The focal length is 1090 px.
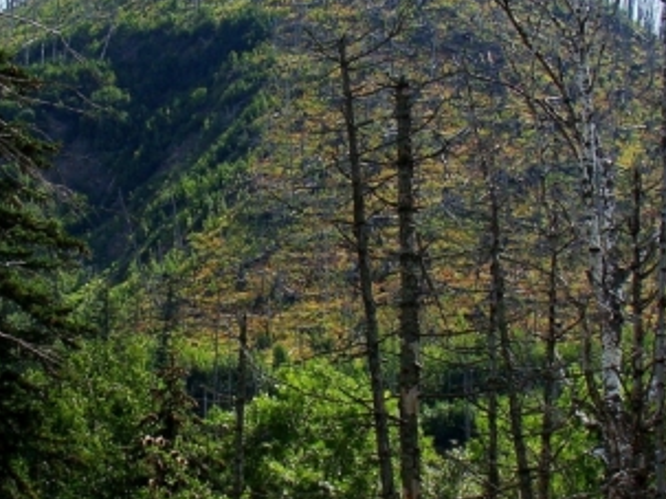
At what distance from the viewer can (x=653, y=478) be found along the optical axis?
27.3 ft

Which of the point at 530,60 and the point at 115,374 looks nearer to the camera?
the point at 530,60

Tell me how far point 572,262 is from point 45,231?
9.37 metres

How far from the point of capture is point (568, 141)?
814 cm

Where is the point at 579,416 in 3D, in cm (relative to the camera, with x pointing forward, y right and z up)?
(872, 195, -132)

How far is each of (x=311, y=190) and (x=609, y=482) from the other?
8513mm

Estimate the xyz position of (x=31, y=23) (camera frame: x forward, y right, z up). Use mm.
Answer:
(12413, -3471, 2609)

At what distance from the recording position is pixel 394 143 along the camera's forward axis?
49.9 feet

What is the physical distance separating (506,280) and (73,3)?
30.8ft

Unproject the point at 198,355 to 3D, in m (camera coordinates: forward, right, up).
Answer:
(71.98, -8.89, -6.96)

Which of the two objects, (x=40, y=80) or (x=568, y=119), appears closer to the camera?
(x=568, y=119)

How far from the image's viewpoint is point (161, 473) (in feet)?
71.4

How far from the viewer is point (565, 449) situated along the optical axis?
2735 centimetres

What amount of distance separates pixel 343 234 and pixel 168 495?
891cm

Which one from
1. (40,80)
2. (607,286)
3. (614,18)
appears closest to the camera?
(607,286)

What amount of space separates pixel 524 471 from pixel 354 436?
14.2 meters

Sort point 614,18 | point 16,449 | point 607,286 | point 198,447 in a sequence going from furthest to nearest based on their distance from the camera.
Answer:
point 198,447
point 16,449
point 614,18
point 607,286

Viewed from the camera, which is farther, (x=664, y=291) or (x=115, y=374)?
(x=115, y=374)

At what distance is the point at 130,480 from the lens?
23478 mm

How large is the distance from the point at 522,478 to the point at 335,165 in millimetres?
6011

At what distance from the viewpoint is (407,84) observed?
14325 millimetres

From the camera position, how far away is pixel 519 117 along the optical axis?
1313 cm

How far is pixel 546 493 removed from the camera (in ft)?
55.6
